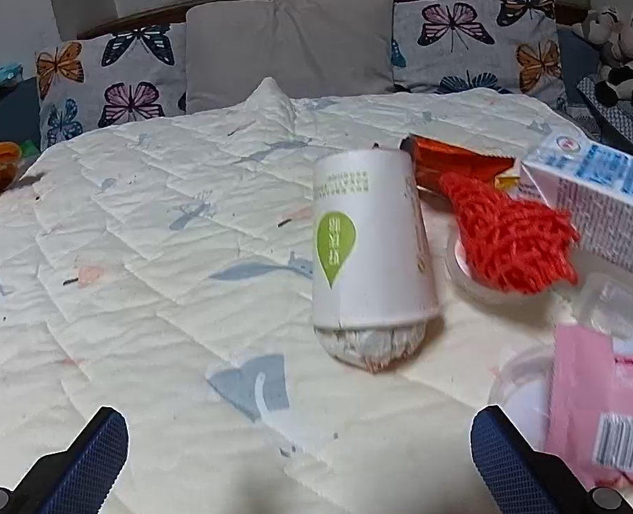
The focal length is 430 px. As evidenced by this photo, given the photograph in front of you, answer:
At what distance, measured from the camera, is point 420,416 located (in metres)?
0.196

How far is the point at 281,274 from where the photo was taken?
0.944 ft

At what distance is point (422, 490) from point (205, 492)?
0.099 meters

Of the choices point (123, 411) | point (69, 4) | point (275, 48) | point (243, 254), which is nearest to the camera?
point (123, 411)

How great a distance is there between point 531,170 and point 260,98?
16.24 inches

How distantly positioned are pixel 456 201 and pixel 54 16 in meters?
1.608

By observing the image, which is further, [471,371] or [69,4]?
[69,4]

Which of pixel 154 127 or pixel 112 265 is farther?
pixel 154 127

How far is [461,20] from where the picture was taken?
101.9cm

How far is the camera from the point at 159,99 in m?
1.113

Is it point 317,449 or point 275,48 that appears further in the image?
point 275,48

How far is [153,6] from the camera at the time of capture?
5.399ft

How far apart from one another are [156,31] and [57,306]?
1063mm

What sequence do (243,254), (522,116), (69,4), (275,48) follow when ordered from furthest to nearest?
(69,4), (275,48), (522,116), (243,254)

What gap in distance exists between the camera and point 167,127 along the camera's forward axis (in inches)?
21.60

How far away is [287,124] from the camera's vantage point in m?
0.490

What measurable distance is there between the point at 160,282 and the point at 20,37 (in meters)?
1.571

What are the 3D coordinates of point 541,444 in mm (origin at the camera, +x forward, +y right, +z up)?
(173, 111, -89)

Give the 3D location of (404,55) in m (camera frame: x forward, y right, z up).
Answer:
(1.073, 0.247, 0.560)

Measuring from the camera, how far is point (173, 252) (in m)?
0.320

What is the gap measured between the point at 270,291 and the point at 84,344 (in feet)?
0.432

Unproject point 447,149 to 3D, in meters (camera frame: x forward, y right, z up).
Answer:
(0.266, 0.086, 0.071)

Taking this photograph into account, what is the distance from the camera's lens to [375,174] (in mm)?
197
